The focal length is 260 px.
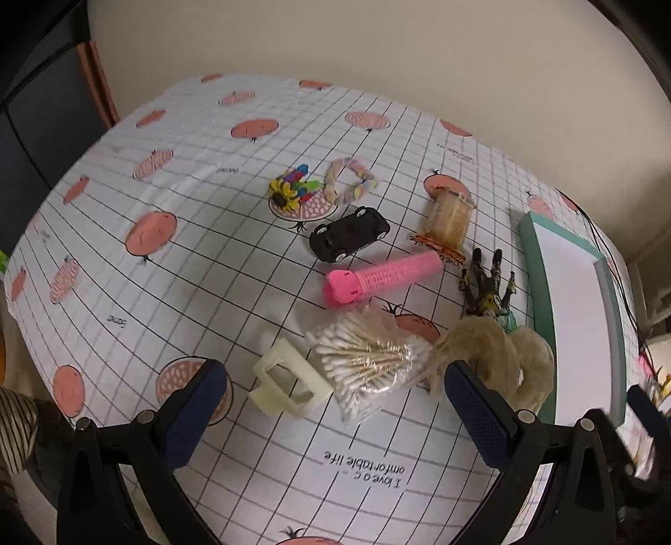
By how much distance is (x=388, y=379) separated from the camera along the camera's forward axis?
187mm

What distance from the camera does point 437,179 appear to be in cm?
31.8

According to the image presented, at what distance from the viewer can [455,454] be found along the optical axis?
178mm

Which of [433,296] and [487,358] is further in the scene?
[433,296]

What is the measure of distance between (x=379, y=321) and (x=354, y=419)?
8.2 centimetres

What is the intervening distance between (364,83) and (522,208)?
389 millimetres

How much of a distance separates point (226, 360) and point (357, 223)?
0.17 meters

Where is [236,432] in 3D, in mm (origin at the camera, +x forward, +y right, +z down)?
(177, -80, 117)

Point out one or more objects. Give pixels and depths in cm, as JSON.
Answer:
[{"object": "pastel braid", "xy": [350, 182], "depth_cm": 29.7}, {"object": "toothpick jar", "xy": [451, 217], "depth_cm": 25.5}, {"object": "pink roller", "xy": [376, 279], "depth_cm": 21.7}, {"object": "black toy car", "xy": [350, 235], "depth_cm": 23.3}, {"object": "grid-and-peach patterned tablecloth", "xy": [168, 293], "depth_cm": 21.9}]

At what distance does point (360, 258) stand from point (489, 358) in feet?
0.50

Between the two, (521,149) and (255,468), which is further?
(521,149)

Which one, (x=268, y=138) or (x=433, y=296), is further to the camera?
(x=268, y=138)

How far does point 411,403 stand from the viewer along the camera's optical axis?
198 millimetres

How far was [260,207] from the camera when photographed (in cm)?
27.0

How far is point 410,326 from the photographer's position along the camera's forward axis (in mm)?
227

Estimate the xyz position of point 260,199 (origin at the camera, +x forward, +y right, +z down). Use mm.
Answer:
(275, -85, -102)

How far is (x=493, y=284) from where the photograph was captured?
22.0 centimetres

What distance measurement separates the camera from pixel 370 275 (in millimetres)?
216
